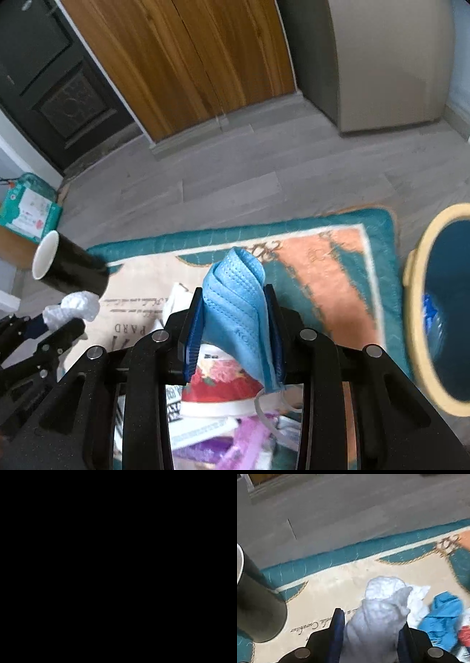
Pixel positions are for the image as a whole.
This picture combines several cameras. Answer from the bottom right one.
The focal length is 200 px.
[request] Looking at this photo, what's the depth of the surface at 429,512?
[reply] The surface at 429,512 is at a depth of 65.0 cm.
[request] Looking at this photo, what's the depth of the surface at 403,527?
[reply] The surface at 403,527 is at a depth of 62.3 cm.
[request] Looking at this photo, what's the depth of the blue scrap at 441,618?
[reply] The blue scrap at 441,618 is at a depth of 19.3 cm.
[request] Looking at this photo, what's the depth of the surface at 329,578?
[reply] The surface at 329,578 is at a depth of 27.7 cm.
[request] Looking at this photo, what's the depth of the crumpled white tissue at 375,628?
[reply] The crumpled white tissue at 375,628 is at a depth of 10.5 cm.
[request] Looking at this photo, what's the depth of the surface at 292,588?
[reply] The surface at 292,588 is at a depth of 27.6 cm.
